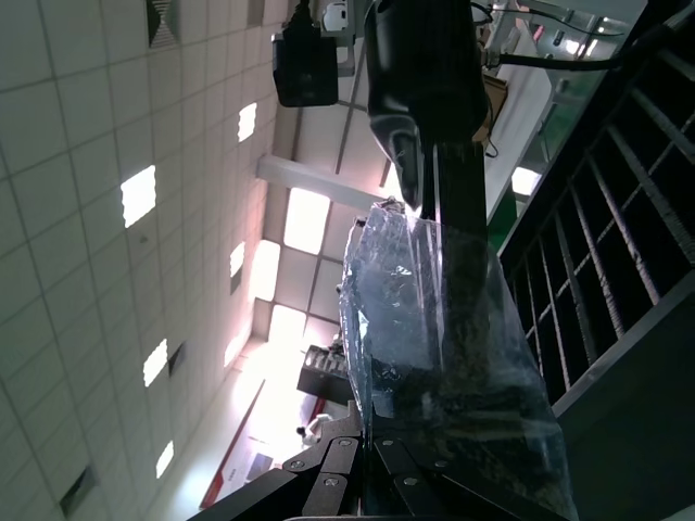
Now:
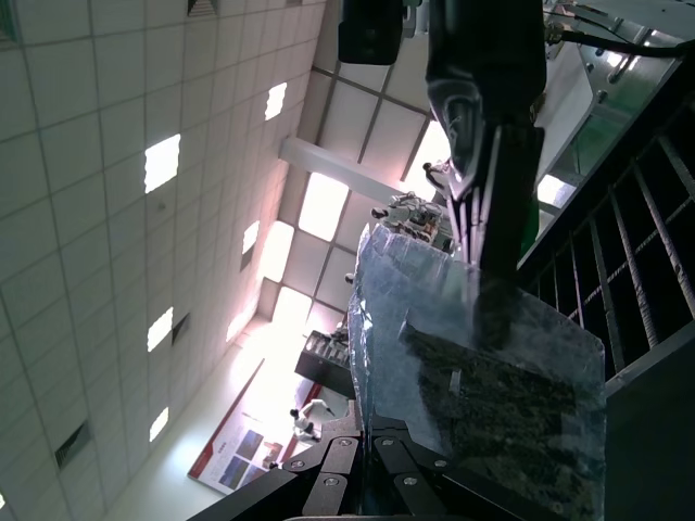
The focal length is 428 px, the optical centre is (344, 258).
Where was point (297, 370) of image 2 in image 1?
[299, 387]
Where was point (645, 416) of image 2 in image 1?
[620, 408]
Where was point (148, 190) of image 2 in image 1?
[128, 224]
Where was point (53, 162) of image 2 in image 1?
[28, 207]
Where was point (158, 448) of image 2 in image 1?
[166, 484]
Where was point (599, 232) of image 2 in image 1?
[563, 225]
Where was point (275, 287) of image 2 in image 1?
[267, 306]
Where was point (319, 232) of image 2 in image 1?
[306, 247]
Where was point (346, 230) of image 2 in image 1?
[332, 242]
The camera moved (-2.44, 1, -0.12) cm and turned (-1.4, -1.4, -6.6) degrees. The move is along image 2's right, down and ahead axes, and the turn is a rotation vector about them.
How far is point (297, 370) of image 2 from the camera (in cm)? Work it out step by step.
In image 1: (299, 387)
Lens distortion: small
Without the rotation = (299, 387) rotated by (1.4, 1.4, 6.6) degrees = (296, 370)
Disparity in x = 296 − 297 = -1 px, too small to triangulate
Depth by eye ≈ 961.6 cm
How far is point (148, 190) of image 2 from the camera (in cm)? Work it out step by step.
In image 1: (128, 224)
Lens distortion: small
Without the rotation = (128, 224) rotated by (1.4, 1.4, 6.6) degrees = (146, 190)
Disparity in x = 146 − 148 = -2 px, too small to triangulate
Depth by eye ≈ 464.5 cm
